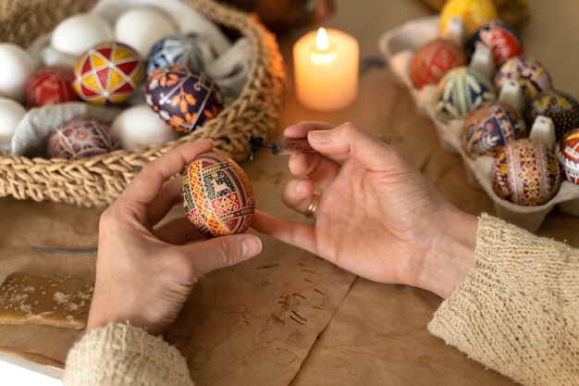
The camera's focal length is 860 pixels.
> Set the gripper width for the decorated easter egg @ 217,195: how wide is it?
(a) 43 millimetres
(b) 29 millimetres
(a)
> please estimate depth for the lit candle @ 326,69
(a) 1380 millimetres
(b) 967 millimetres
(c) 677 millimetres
(c)
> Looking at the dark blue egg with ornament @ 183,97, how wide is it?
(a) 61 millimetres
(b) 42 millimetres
(b)
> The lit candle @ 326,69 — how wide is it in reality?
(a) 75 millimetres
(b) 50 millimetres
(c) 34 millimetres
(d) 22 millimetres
(b)
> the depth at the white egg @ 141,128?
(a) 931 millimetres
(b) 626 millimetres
(b)
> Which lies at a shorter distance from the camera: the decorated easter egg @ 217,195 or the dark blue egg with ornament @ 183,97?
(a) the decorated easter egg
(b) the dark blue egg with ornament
(a)
